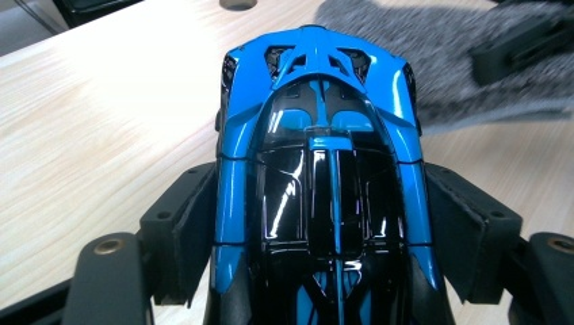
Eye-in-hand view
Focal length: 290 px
What is the true 3D distance from the point at (x=368, y=221) to the point at (x=138, y=98), in mm? Leave out the unit. Answer: 271
Estimate the distance from the camera to the point at (x=320, y=257). Measure in mm. Leave out the unit. Answer: 75
When you look at this picture and think about how far things are from the camera, which would you say is nearer, the point at (x=368, y=221) or the point at (x=138, y=98)? Answer: point at (x=368, y=221)
